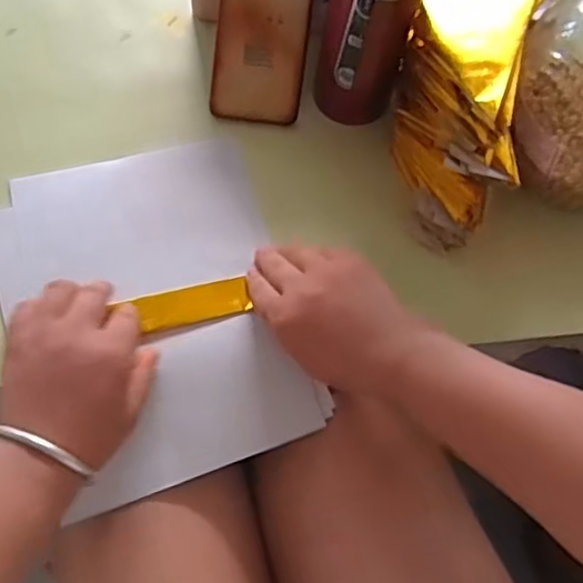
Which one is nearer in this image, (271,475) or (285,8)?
(271,475)

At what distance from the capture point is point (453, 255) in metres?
0.54

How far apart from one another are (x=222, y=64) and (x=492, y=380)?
0.33 meters

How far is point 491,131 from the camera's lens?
18.15 inches

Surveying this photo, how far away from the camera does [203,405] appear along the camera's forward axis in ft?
1.58

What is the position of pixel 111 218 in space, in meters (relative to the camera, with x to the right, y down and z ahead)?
(-0.143, -0.058, 0.527)

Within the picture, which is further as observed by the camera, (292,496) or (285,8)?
(285,8)

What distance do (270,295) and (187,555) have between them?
18.3 centimetres

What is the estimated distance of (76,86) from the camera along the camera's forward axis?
58.6 cm

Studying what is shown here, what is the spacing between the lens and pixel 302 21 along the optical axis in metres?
0.55

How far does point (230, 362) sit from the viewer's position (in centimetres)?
49.1

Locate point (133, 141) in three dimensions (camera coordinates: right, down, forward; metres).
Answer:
(-0.135, -0.129, 0.568)

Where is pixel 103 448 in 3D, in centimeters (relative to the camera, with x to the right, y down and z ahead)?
(-11.1, 9.2, 40.1)

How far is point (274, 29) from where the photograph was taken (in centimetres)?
54.7

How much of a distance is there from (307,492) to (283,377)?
80mm

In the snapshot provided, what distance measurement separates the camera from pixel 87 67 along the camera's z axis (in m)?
0.59

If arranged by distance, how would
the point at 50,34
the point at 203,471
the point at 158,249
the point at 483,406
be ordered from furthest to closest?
the point at 50,34 > the point at 158,249 > the point at 203,471 > the point at 483,406

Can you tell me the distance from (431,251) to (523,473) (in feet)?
0.65

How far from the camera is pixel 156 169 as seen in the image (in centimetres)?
53.5

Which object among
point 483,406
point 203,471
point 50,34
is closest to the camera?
point 483,406

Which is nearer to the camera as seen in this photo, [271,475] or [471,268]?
[271,475]

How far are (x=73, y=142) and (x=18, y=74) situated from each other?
8.9 centimetres

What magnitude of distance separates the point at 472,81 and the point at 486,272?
15.9cm
